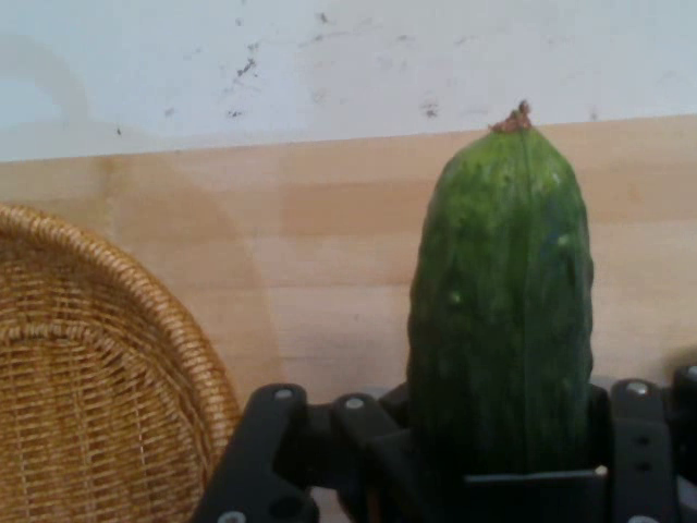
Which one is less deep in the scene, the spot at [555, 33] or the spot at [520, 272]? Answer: It's the spot at [520, 272].
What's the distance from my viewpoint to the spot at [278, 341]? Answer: Depth: 29.5 cm.
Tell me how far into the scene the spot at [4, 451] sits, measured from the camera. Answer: About 30.2 cm.
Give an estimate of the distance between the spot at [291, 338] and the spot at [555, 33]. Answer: My estimate is 18.4 cm.
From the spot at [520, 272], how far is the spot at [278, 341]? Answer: It comes to 20.0 cm.
